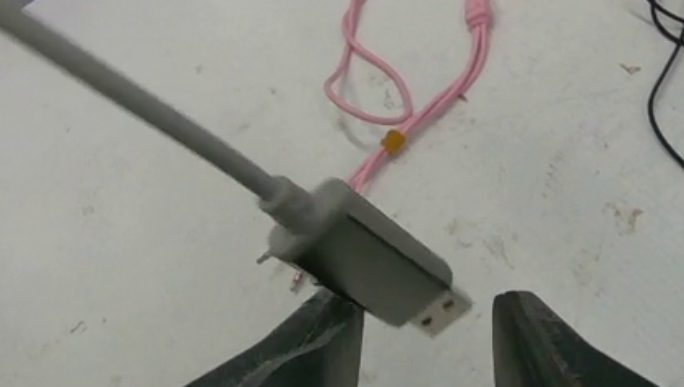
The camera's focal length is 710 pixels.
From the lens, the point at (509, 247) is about 0.319 meters away.
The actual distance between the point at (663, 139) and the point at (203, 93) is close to 0.291 meters.
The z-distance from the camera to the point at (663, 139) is 0.319 meters.
